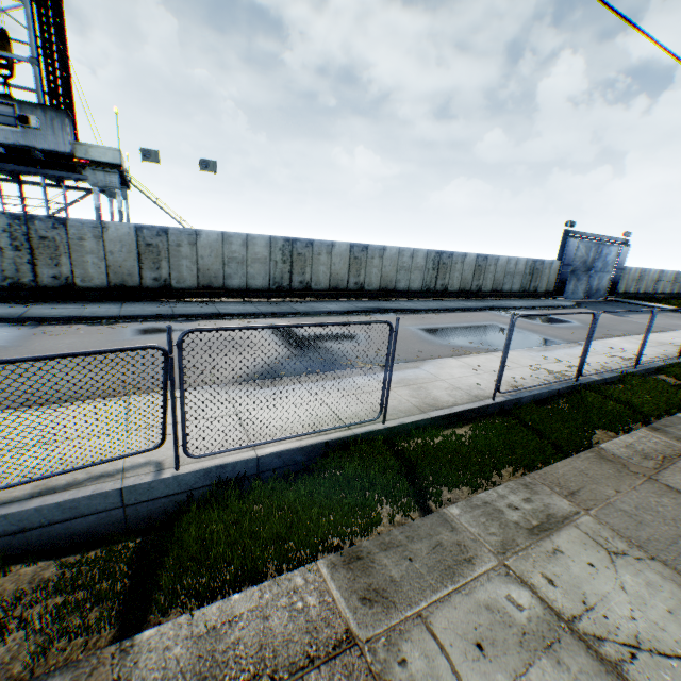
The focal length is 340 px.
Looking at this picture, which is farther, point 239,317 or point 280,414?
point 239,317

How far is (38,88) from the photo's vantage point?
1748cm

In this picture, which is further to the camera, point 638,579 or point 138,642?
point 638,579

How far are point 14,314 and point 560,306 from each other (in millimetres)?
33163

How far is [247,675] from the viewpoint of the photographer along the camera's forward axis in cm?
280

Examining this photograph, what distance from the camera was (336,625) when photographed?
322cm

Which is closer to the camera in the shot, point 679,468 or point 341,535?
point 341,535

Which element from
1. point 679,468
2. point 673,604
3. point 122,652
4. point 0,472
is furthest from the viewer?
point 679,468

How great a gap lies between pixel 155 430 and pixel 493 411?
7433mm

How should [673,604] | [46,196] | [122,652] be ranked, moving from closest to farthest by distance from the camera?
[122,652]
[673,604]
[46,196]

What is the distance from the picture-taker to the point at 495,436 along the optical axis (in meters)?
6.93

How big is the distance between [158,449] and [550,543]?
5812 mm

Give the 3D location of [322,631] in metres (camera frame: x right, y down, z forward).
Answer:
(-0.16, 2.70, 3.16)

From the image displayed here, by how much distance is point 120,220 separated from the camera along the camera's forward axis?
18.8 meters

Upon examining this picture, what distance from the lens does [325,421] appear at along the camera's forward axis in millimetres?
6152

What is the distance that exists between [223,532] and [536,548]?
3889mm

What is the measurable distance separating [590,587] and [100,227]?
18.4 metres

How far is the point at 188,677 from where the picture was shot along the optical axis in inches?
108

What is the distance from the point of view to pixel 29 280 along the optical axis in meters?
13.9

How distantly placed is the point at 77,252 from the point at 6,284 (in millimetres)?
2765

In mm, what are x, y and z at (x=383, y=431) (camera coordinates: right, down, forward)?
(857, 1810, 6773)

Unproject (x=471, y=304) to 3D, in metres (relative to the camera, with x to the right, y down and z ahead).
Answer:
(9.09, -2.47, 23.56)

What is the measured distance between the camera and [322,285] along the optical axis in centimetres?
2023
